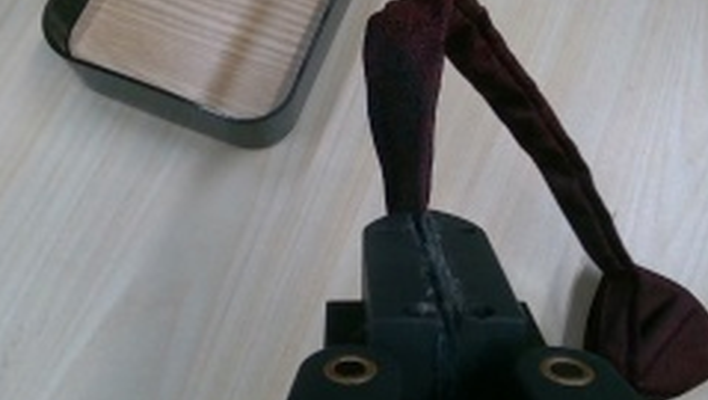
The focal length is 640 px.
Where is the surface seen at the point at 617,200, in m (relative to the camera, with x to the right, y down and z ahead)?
(0.108, 0.000, 0.262)

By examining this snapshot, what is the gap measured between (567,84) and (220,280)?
0.166 meters

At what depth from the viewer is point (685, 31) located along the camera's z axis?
286mm

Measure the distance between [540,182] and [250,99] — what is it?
122mm

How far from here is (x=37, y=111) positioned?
10.24 inches

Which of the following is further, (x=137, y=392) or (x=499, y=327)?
(x=137, y=392)

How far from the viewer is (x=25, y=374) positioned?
23.1cm

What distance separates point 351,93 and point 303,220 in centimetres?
5.8

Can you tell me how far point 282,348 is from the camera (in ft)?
0.784

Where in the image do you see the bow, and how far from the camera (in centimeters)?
(650,327), 22.8 centimeters

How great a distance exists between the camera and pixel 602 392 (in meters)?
0.068

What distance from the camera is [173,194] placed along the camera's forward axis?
0.253 m

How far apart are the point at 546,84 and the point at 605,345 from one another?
11.2cm

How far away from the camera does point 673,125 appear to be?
27.3 centimetres

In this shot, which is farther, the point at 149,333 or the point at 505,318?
the point at 149,333

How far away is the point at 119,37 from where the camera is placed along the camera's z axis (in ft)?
0.849

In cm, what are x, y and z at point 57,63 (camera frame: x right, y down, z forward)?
(-12.2, -5.6, 26.6)

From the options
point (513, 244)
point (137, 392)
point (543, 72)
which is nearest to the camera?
point (137, 392)
